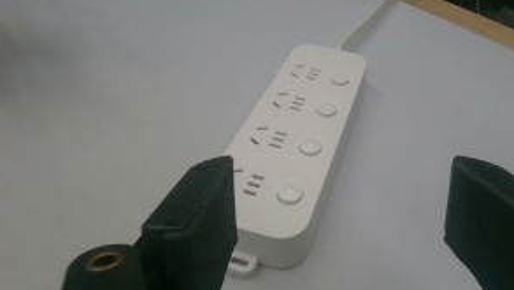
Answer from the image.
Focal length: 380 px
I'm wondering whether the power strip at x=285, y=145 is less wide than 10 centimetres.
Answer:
Yes.
